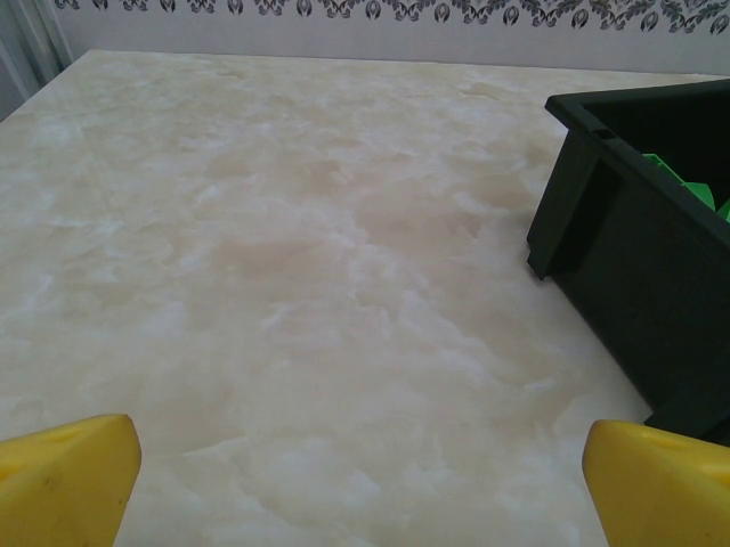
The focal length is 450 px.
the black bin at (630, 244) left/right from fingers (mm; use signs: + is left): -104
required vertical gripper shift to the black bin, wrist frame (mm; use signs: + is up): 8
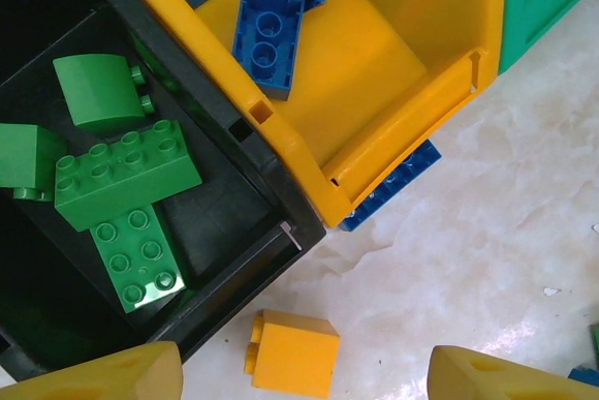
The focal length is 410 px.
the blue lego at (427, 153) left/right from fingers (mm; use signs: + is left): -65
required vertical gripper shift to the blue lego at (427, 153), wrist frame (mm; count up as positive): 7
